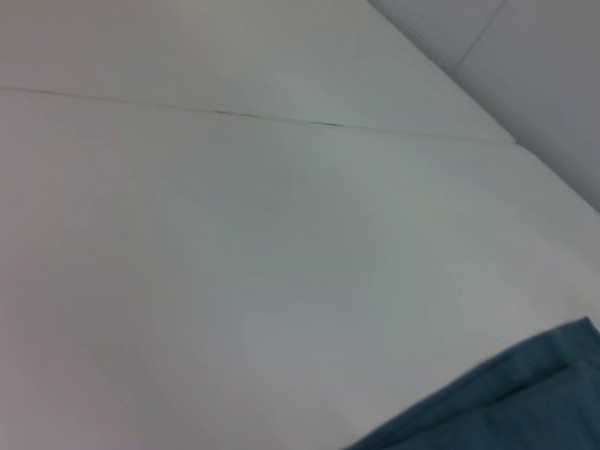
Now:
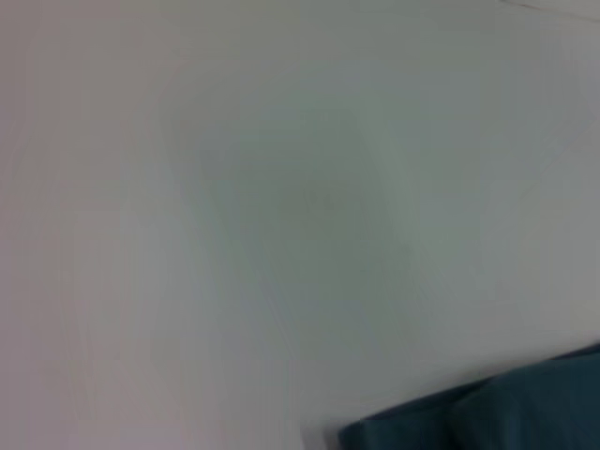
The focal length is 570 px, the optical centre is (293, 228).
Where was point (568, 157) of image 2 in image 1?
[292, 264]
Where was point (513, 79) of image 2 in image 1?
[237, 191]
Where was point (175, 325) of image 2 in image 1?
out of view
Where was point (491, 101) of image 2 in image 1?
[213, 218]
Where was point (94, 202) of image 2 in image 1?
out of view
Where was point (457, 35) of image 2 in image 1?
[178, 152]
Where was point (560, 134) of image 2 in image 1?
[284, 241]
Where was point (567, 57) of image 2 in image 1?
[293, 162]
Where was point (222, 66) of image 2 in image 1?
out of view
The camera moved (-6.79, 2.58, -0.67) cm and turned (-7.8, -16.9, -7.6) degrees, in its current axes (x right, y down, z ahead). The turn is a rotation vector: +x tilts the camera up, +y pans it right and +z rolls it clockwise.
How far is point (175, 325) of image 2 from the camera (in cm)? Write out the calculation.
Match in image 1: out of view, so can't triangulate
Estimated depth ≈ 20.7 cm
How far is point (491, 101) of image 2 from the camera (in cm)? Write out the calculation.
Match in image 1: (213, 218)
Lens distortion: small
Without the rotation = (213, 218) rotated by (7.8, 16.9, 7.6) degrees = (390, 140)
Shift in x = 390 - 491 = -101 px
Pixels from centre = 390 - 293 = 97 px
Depth = (focal length * move right - pixels from centre * move ahead) / shift = (570 * (-6.79) - 97 * (-0.67)) / (-101) = (-3870.3 - (-64.99)) / (-101) = -3805.31 / (-101) = 37.7 cm
